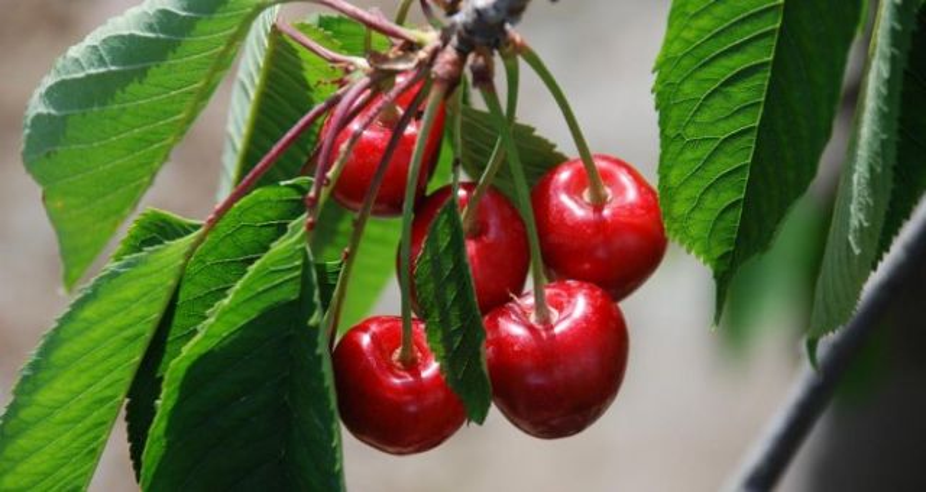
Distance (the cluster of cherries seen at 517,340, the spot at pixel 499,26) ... 5 centimetres
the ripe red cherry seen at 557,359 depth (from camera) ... 35 centimetres
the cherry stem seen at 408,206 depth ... 34 centimetres
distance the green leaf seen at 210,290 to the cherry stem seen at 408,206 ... 4 centimetres
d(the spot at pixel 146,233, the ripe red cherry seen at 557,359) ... 7 centimetres
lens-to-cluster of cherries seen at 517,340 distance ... 35 centimetres
